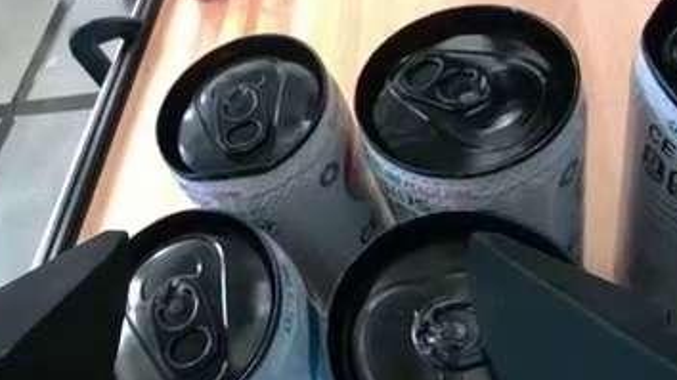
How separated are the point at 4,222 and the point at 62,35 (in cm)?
88.1

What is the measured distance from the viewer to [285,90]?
0.178 meters

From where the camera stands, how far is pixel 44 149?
2.002 meters

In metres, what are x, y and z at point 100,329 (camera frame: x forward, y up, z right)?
(0.087, -0.020, -0.035)

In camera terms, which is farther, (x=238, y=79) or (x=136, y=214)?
(x=136, y=214)

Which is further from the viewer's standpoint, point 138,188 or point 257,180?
point 138,188

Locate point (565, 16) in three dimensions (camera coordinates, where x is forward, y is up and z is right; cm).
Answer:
(36.1, 9.8, 12.5)

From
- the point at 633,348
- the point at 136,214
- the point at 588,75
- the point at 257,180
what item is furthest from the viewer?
the point at 136,214

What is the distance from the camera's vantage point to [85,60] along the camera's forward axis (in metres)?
0.707

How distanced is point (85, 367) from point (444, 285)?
0.076 metres

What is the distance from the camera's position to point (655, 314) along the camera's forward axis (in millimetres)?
80

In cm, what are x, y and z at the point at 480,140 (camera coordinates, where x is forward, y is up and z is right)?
(15.0, 1.2, 3.3)

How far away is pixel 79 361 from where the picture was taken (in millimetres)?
80

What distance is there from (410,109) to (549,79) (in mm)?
33

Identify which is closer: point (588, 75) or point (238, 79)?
point (238, 79)

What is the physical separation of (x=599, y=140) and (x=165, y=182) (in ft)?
1.282

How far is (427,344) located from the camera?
0.127 m

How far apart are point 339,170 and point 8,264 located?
1896 millimetres

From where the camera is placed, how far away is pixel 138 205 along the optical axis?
572 mm

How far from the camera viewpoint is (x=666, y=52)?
0.149 metres

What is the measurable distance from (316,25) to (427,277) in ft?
1.745

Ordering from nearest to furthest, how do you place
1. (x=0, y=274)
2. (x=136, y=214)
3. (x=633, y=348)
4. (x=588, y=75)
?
(x=633, y=348), (x=588, y=75), (x=136, y=214), (x=0, y=274)

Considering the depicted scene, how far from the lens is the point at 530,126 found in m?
0.149
